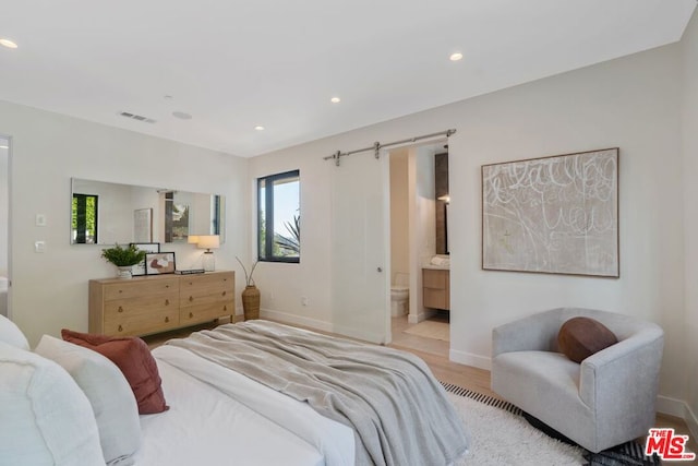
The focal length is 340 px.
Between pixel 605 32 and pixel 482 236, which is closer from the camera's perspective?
pixel 605 32

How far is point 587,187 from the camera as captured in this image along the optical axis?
2643 mm

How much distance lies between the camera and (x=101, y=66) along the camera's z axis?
265 cm

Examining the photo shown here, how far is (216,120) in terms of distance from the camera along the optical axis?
152 inches

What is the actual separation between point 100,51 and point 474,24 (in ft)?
8.70

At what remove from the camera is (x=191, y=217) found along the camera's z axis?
15.7ft

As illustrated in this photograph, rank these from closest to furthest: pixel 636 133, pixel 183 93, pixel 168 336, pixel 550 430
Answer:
pixel 550 430 < pixel 636 133 < pixel 183 93 < pixel 168 336

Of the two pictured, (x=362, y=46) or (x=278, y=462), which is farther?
(x=362, y=46)

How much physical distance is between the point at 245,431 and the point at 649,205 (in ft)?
9.77

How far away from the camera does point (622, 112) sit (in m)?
2.55

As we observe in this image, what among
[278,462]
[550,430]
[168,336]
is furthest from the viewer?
[168,336]

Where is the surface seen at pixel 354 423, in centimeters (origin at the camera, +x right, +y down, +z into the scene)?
(2, 75, 131)

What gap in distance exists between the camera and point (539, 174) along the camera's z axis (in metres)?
2.86

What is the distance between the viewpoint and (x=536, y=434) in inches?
82.1

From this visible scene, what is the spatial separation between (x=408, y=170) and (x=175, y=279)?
11.7 ft

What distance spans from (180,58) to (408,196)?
358cm

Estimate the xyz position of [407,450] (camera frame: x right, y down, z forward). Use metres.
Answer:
(0.25, 0.93, 1.43)

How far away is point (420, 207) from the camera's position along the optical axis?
5086mm

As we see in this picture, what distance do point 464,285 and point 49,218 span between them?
173 inches

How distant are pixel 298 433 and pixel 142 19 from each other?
98.8 inches

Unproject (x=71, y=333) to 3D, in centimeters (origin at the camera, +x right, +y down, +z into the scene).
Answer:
(-129, 47, 155)

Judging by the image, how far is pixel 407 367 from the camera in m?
1.77

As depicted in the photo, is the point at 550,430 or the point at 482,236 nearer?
the point at 550,430
